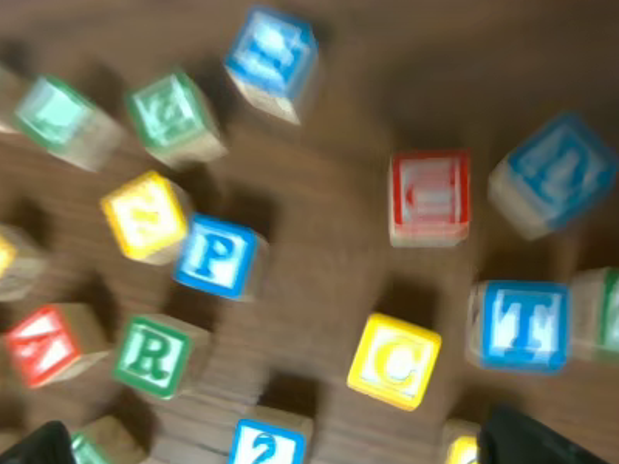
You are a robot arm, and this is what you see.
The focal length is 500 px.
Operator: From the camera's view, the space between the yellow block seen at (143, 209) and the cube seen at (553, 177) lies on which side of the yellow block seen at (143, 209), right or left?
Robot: Right.
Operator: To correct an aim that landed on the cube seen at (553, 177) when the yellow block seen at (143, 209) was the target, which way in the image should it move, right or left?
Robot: Left.
